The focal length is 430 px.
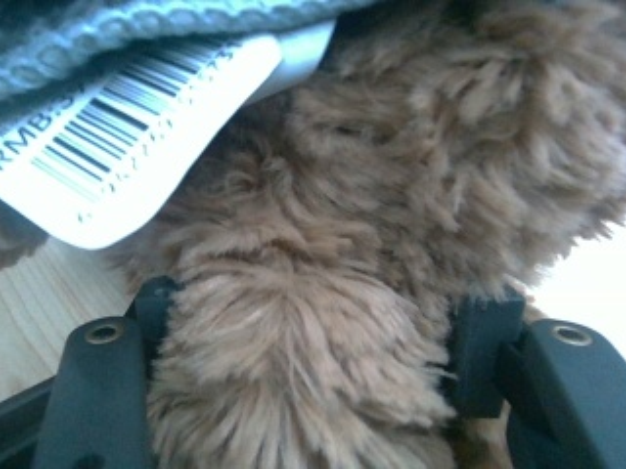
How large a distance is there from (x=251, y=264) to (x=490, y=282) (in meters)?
0.040

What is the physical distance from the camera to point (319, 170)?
7.1 cm

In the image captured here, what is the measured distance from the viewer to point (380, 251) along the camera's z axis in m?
0.073

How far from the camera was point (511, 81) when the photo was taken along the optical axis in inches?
2.55

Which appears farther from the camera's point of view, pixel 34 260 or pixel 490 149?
pixel 34 260

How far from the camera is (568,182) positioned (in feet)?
0.226

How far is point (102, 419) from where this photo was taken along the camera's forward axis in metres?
0.051

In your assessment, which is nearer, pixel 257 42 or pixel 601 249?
pixel 257 42

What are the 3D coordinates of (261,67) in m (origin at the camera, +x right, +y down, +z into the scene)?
(-0.009, -0.027, 0.069)

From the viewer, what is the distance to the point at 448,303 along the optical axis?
75mm

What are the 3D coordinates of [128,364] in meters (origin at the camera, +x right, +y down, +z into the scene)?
(-0.027, 0.019, 0.060)

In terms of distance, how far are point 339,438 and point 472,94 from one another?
5.4 centimetres

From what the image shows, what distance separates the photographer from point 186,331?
68mm

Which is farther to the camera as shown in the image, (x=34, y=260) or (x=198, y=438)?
(x=34, y=260)

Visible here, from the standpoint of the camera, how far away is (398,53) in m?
0.066

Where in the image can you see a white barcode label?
(124, 126)

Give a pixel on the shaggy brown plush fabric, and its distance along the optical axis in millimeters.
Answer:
(368, 225), 72 millimeters

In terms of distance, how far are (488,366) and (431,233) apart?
0.084 ft

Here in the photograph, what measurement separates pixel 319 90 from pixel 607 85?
4.2 centimetres
